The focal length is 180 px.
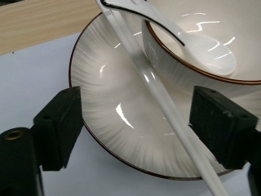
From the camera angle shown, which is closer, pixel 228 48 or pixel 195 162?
pixel 195 162

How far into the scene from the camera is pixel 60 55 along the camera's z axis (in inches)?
7.59

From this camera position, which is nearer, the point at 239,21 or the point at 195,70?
the point at 195,70

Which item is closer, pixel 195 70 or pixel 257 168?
pixel 257 168

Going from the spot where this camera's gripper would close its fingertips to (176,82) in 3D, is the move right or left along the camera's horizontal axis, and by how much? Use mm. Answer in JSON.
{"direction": "right", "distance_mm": 26}

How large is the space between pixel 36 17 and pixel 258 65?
262mm

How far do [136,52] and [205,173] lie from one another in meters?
0.105

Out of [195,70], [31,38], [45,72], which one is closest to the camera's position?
[195,70]

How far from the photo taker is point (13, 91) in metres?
0.174

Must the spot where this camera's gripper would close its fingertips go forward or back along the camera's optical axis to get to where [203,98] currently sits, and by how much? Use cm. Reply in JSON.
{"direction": "back", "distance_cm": 2.3}

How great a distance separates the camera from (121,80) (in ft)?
0.577

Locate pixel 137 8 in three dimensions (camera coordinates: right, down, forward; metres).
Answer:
(0.004, -0.055, 0.108)

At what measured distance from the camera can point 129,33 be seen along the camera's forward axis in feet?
0.523

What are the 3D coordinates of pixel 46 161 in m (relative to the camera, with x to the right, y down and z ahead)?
(-0.035, 0.026, 0.071)

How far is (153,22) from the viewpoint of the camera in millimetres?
115

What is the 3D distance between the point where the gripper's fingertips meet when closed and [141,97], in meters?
0.058

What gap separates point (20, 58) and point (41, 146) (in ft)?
0.524

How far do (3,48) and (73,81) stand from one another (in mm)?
132

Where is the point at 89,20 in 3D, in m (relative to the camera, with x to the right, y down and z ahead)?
(-0.056, -0.106, 0.239)

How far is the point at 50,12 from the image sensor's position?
241 mm

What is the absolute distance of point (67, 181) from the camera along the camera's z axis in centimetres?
14.6

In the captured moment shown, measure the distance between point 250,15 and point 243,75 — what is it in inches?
2.03

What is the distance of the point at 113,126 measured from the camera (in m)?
0.154

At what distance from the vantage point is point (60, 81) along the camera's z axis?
181mm

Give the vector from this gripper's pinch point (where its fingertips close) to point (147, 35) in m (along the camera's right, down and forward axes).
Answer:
(0.005, -0.046, 0.012)

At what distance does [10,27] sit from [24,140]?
22.9 centimetres

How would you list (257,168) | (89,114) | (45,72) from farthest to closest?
(45,72) > (89,114) > (257,168)
